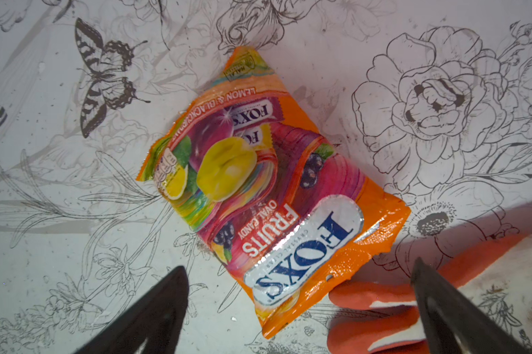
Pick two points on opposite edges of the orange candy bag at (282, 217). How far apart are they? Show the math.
True size ~ 15.2 cm
Edges: (182, 114), (344, 280)
Size in pixels = sqrt((344 - 182)**2 + (280 - 114)**2) = 232 px
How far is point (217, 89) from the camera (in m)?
0.143
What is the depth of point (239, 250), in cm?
15.0
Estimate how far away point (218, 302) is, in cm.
18.9
